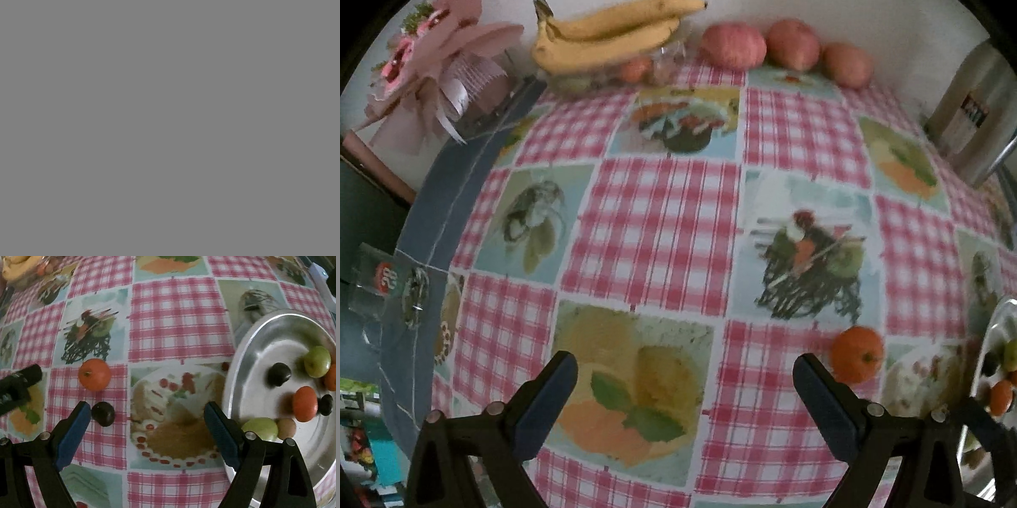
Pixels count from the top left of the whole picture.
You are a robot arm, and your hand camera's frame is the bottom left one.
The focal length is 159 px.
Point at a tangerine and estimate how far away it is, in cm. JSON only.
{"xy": [94, 375], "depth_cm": 15.9}
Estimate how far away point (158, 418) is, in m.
0.160
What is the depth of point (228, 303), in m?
0.183
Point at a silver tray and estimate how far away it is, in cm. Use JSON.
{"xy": [245, 348], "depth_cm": 13.0}
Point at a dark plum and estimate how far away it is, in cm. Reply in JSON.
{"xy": [103, 413], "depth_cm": 15.4}
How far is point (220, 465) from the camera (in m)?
0.128
